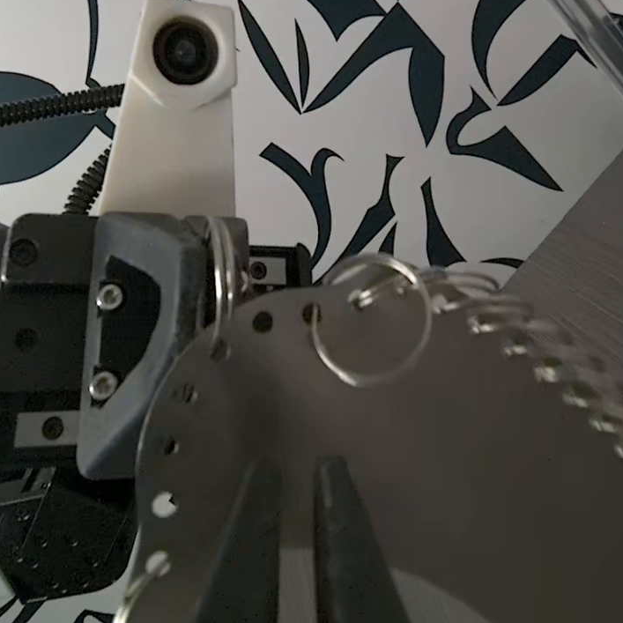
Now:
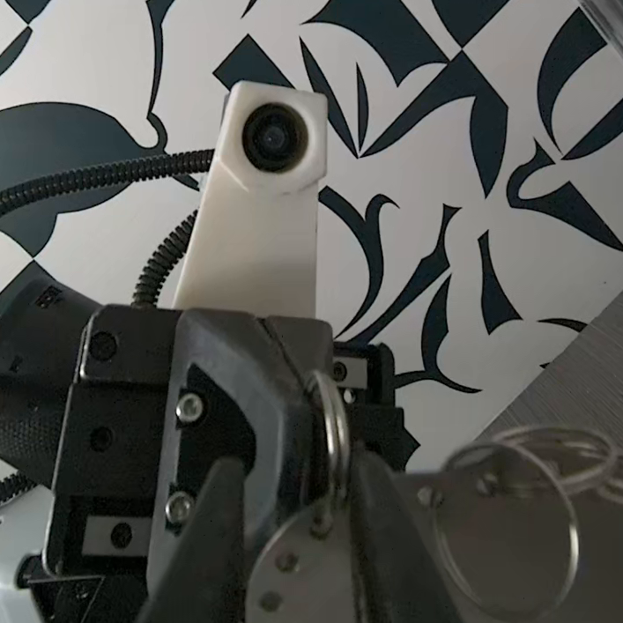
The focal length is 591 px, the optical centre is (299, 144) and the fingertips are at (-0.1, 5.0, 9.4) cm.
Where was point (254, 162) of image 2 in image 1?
[167, 76]
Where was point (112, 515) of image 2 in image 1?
[43, 410]
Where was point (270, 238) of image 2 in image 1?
[187, 150]
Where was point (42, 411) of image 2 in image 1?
out of view
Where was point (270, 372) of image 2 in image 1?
[173, 234]
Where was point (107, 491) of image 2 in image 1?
[35, 386]
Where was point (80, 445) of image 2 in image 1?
[6, 345]
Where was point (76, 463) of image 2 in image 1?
[2, 362]
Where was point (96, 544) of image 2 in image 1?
[28, 437]
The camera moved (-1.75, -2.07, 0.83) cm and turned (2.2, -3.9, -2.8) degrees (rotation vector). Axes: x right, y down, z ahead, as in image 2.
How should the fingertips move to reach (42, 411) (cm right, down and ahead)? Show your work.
Same point in image 1: out of view, so can't triangulate
Estimated depth ~ 22.2 cm
Right of the camera ~ -9.6 cm
Down from the camera ~ 9.4 cm
Offset = (right, down, depth) - fingertips = (-9.6, 9.4, 22.2) - (-0.1, 5.0, 9.4) = (-9.5, 4.4, 12.8) cm
Would the fingertips close on that exact spot? no
